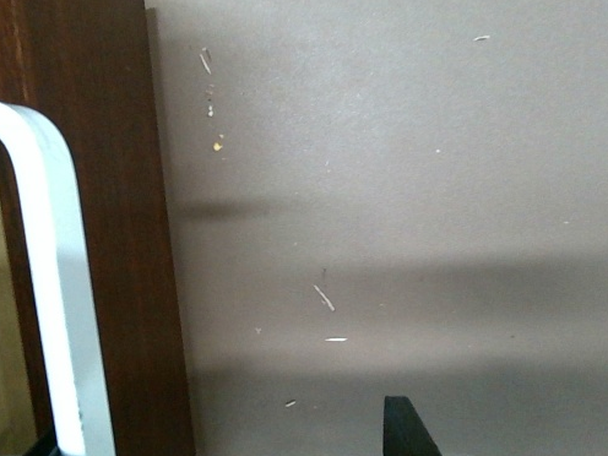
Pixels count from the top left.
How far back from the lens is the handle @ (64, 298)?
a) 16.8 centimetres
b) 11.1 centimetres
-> b
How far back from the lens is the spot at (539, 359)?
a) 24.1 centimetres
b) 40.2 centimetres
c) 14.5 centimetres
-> a
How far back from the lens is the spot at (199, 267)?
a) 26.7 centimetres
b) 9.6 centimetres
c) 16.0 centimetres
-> a
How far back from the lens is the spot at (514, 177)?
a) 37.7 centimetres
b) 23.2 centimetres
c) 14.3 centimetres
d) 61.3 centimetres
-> b
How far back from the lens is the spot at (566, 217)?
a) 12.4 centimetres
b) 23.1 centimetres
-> b
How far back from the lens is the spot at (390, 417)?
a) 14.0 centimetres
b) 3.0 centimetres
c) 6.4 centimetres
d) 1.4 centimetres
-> a
